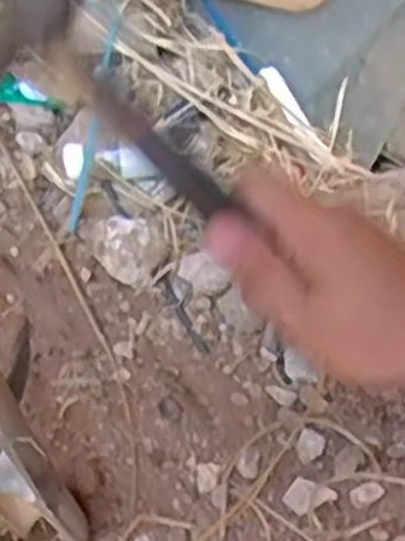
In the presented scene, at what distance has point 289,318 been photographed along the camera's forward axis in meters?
0.374

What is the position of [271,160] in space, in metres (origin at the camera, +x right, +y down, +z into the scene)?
(0.064, -0.100, 0.794)

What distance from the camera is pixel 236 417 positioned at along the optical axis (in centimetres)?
70.2

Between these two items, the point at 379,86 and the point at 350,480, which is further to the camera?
the point at 379,86

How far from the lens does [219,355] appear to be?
28.60 inches

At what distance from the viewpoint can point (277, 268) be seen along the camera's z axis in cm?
37.8

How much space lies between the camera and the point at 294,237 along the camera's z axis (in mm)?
379

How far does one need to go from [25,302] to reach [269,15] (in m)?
0.346

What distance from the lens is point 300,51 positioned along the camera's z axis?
81.5 cm

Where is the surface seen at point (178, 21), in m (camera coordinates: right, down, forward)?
(-0.023, -0.243, 0.868)

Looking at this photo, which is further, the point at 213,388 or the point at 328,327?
the point at 213,388

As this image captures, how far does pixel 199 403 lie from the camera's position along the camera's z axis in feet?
2.331

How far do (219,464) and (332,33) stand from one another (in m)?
0.396

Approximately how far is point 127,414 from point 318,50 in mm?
377

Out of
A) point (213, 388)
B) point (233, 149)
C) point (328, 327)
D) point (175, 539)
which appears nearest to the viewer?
point (328, 327)

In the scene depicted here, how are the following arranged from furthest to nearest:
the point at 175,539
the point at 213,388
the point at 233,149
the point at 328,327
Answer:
the point at 233,149 > the point at 213,388 > the point at 175,539 > the point at 328,327

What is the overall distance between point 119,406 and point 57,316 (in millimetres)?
102

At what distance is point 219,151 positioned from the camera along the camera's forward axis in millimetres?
812

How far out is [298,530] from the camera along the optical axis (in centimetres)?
64.7

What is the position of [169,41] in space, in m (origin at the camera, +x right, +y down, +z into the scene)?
(-0.032, -0.218, 0.845)

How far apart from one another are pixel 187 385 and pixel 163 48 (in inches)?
13.12

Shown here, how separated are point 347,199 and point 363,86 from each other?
106mm
